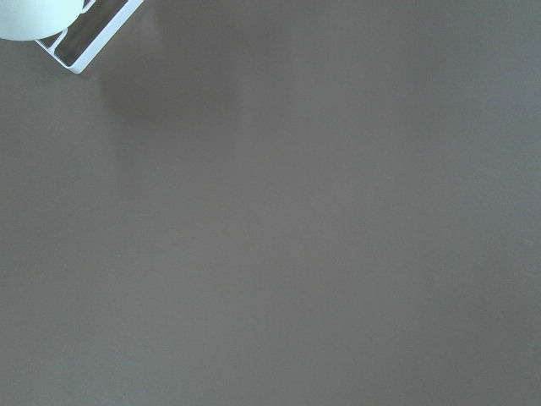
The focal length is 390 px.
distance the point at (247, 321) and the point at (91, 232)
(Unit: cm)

15.5

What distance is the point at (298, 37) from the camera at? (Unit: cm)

33.9

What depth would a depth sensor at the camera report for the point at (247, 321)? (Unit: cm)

33.5

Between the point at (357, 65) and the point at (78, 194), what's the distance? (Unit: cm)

26.6

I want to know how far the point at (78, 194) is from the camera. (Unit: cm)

34.3

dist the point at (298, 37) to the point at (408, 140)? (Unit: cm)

12.9

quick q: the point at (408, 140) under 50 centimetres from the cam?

Yes.

